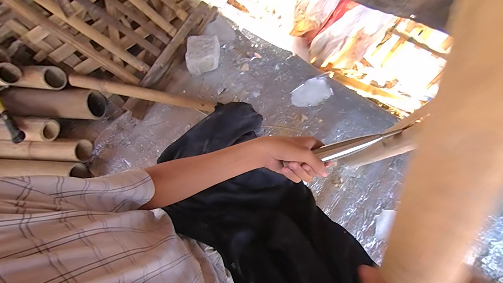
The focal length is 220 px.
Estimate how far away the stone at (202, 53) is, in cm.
86.5
